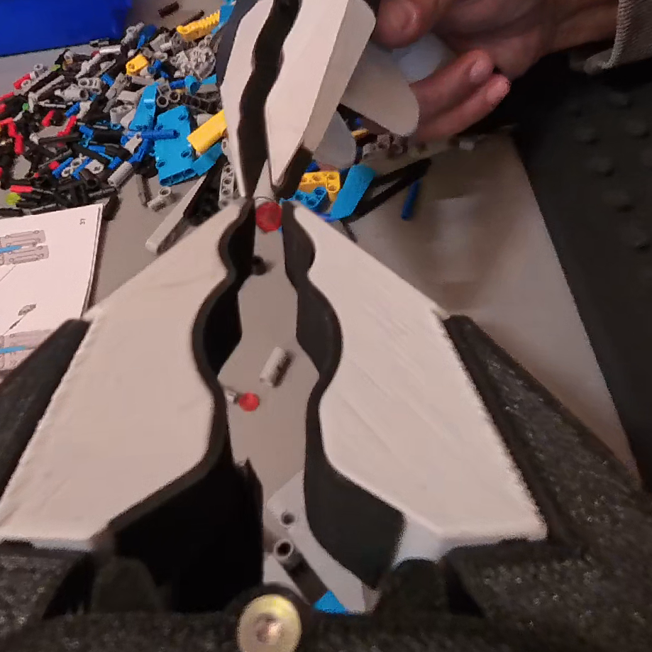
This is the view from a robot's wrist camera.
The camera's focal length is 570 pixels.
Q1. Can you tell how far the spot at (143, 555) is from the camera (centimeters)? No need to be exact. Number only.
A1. 7

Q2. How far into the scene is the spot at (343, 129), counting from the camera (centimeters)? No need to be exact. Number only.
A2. 22

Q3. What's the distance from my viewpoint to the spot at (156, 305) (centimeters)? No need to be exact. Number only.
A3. 10

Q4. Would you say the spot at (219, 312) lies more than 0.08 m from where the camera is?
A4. Yep.

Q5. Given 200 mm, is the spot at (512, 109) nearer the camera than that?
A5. Nope.

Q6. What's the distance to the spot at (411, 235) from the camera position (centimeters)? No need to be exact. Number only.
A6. 29

